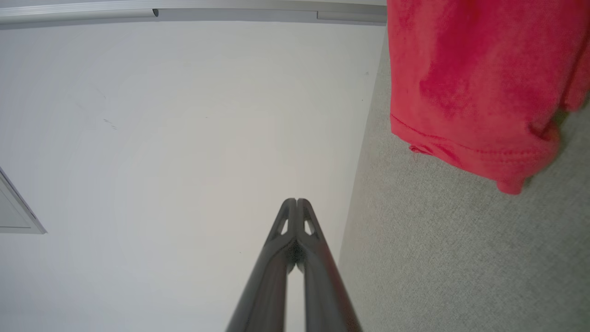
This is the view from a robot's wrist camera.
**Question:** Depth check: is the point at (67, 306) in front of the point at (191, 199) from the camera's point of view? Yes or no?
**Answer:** No.

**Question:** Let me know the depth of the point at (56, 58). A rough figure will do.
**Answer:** 492 millimetres.

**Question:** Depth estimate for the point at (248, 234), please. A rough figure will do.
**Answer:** 759 millimetres.

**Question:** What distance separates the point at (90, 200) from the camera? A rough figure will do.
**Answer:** 659 millimetres.

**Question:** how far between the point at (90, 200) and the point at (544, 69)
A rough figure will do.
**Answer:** 924 millimetres.

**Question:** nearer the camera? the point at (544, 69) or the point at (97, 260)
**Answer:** The point at (544, 69).

